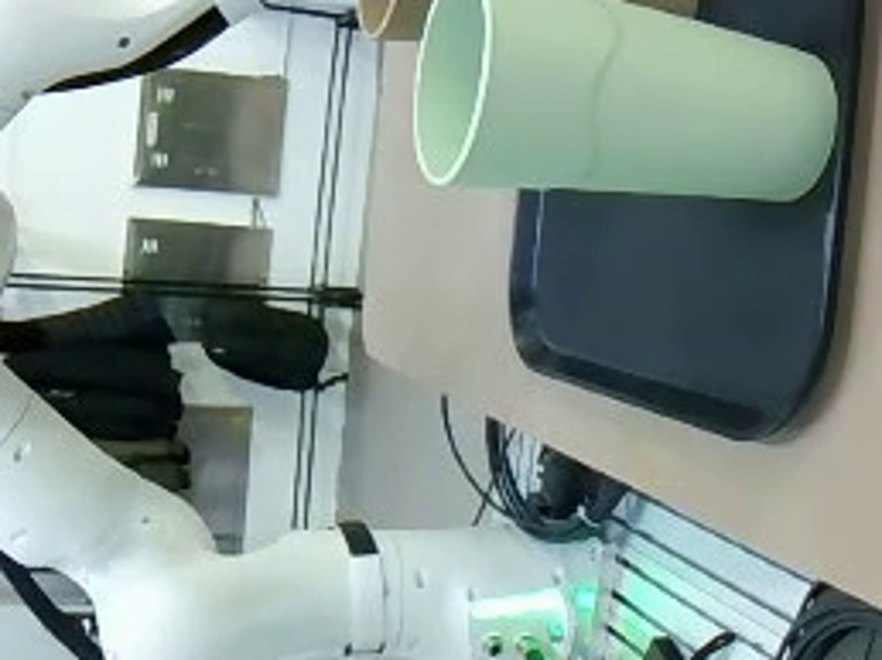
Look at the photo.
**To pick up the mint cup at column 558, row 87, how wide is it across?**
about 0.072 m

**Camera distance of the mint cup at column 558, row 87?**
about 0.435 m

